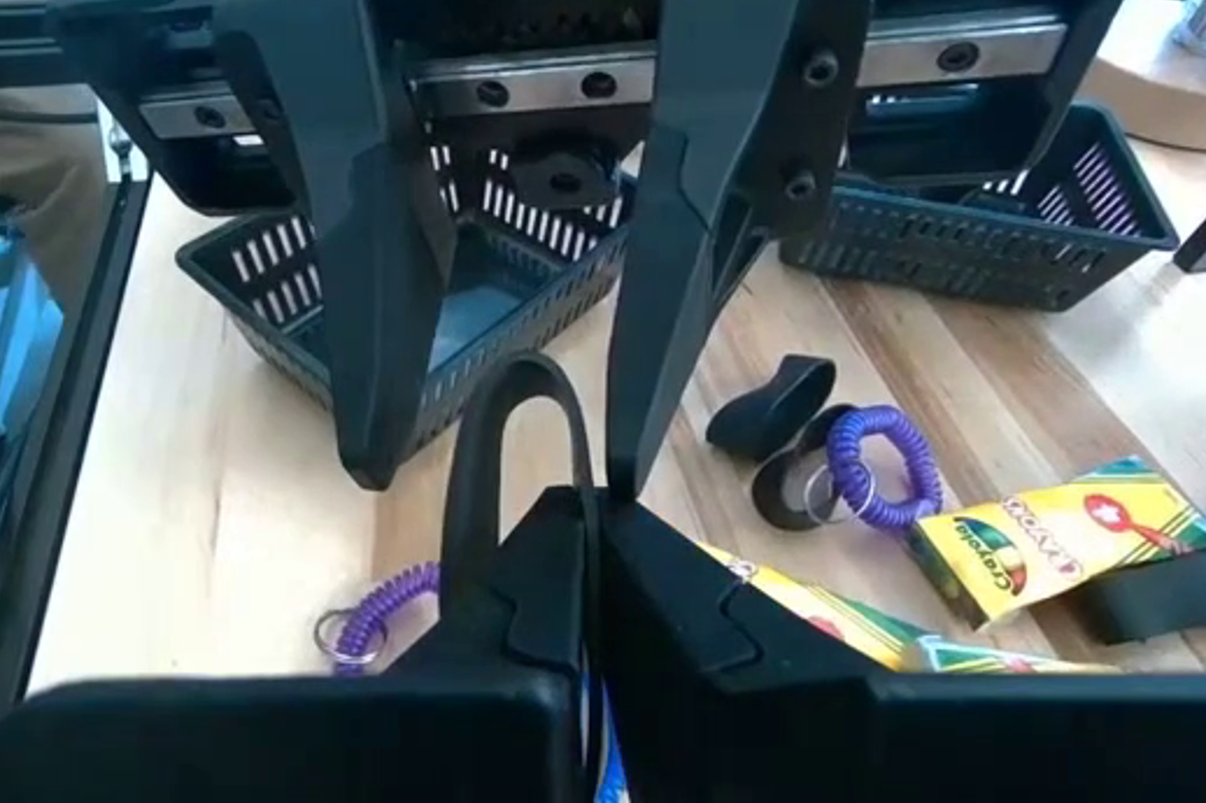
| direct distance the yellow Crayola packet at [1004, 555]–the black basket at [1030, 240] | 13.9 centimetres |
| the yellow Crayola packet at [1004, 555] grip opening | 3.3 centimetres |
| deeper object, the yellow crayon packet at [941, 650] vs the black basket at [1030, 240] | the black basket |
